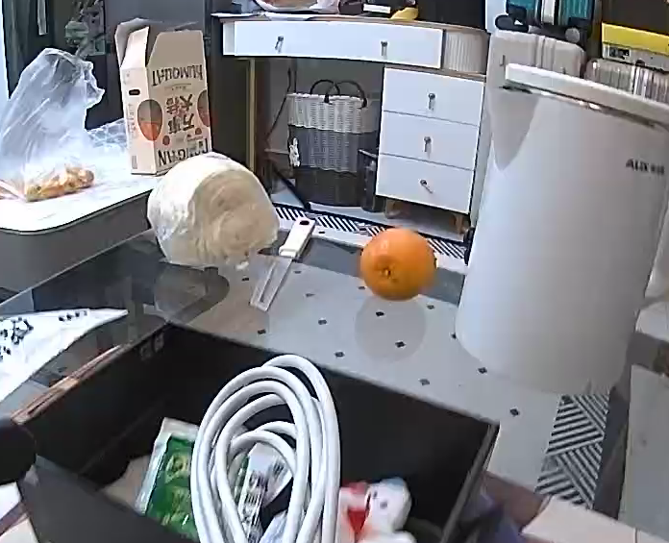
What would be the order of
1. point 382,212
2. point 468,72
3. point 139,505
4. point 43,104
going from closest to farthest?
point 139,505 < point 43,104 < point 468,72 < point 382,212

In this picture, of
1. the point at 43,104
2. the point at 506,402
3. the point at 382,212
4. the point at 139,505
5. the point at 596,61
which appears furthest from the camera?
the point at 382,212

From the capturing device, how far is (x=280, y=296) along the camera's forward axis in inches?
20.22

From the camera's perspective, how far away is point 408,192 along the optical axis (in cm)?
211.1

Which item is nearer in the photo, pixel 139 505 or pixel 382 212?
pixel 139 505

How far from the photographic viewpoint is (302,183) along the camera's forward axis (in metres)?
2.372

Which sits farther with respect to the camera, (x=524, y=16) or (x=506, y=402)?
(x=524, y=16)

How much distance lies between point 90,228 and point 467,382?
0.841 meters

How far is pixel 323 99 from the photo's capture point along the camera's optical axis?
2147 millimetres

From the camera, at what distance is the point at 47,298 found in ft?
1.655

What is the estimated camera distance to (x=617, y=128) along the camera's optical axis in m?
0.339

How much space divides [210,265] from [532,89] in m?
0.336

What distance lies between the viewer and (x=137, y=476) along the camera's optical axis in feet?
0.861

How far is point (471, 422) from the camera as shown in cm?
24.4

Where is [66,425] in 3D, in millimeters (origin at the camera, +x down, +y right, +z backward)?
(64, -121, -240)

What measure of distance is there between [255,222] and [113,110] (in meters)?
1.007

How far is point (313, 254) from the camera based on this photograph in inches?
24.18

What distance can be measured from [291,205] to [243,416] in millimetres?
2272

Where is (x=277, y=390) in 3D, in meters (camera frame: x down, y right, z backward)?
(0.029, -0.014, -0.141)

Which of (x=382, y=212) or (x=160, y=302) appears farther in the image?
(x=382, y=212)

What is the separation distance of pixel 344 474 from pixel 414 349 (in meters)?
0.184

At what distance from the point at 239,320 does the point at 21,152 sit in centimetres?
96.5

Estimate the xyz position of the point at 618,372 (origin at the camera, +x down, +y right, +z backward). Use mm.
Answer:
(66, 223, -421)
